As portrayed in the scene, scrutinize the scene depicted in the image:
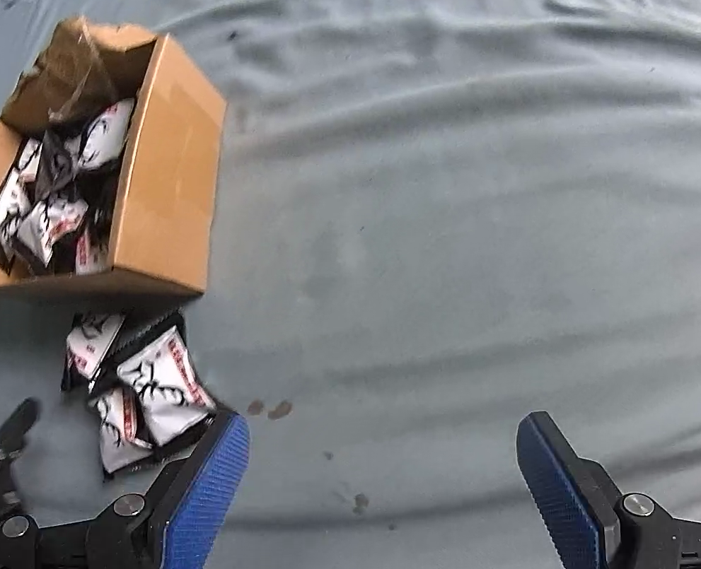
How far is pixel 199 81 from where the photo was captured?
0.731ft

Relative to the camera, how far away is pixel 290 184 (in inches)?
9.28

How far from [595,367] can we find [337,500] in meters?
0.14

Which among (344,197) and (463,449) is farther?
(344,197)

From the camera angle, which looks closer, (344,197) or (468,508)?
(468,508)

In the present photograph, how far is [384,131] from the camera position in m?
0.23

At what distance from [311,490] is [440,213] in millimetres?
153

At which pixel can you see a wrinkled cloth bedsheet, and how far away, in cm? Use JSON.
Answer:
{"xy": [491, 143], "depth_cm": 21.2}

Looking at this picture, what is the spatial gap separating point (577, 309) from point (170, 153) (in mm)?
213

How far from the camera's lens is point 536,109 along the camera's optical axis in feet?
0.69

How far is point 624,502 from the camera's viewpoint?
0.214ft

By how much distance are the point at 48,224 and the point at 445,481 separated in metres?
0.27

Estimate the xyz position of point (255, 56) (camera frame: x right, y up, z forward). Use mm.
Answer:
(-65, 151, 260)

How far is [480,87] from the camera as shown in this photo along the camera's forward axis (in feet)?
0.71

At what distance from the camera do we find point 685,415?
16.3cm

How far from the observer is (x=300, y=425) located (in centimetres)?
21.2

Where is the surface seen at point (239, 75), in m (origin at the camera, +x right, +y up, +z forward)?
(-0.075, 0.138, 0.260)

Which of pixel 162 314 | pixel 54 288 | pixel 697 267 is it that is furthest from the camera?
pixel 162 314
